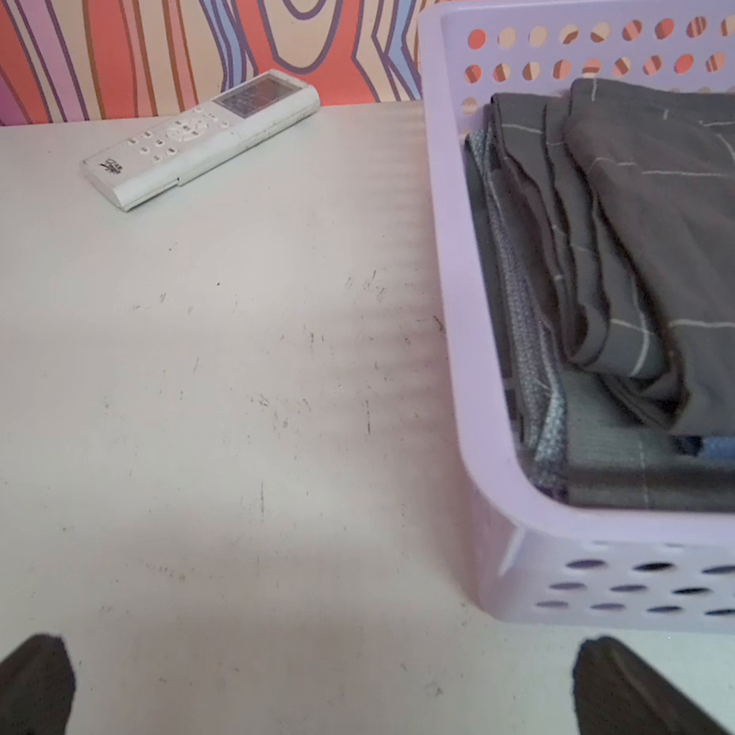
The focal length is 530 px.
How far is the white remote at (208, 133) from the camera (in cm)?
35.0
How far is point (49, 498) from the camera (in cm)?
20.6
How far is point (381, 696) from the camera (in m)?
0.156
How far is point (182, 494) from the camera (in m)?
0.202
